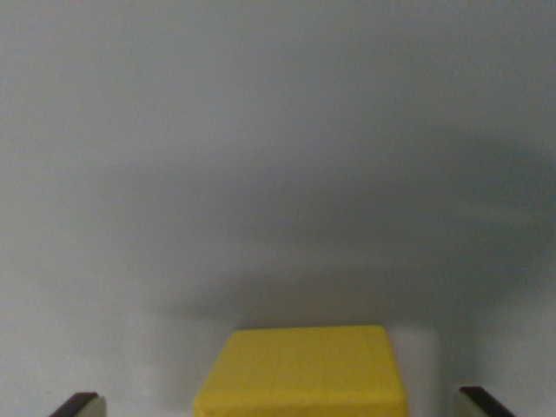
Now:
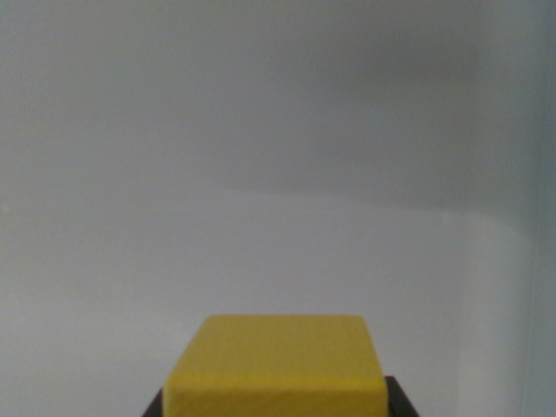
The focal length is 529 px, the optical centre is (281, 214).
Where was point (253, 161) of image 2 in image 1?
[203, 68]
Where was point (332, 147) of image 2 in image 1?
[351, 37]
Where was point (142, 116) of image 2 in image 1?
out of view
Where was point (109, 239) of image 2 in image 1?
out of view
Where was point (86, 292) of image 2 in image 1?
out of view
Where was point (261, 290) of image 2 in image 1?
[225, 308]
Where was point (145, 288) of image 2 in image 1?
[17, 308]
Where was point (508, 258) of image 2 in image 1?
out of view
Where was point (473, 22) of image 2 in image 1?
out of view
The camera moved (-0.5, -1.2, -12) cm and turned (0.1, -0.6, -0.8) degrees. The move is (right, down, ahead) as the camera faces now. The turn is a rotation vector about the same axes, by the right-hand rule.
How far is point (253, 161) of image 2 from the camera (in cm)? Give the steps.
In image 1: (203, 68)
Lens distortion: small
With the camera's turn undone = (203, 68) rotated by (-0.1, 0.6, 0.8) degrees = (211, 68)
Shift in y = 68 - 161 = -93 px
Pixels from centre = 68 - 214 = -146 px
Depth = (focal length × move down - pixels from centre × move ahead) / shift = (529 × (-1.2) - (-146) × (-12)) / (-93) = (-634.8 - 1752) / (-93) = -2386.8 / (-93) = 25.7 cm
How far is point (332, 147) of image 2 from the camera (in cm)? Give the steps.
In image 1: (351, 37)
Lens distortion: small
With the camera's turn undone = (351, 37) rotated by (-0.1, 0.6, 0.8) degrees = (359, 39)
Shift in y = 39 - 147 = -108 px
Pixels from centre = 39 - 214 = -175 px
Depth = (focal length × move down - pixels from centre × move ahead) / shift = (529 × (-1.2) - (-175) × (-12)) / (-108) = (-634.8 - 2100) / (-108) = -2734.8 / (-108) = 25.3 cm
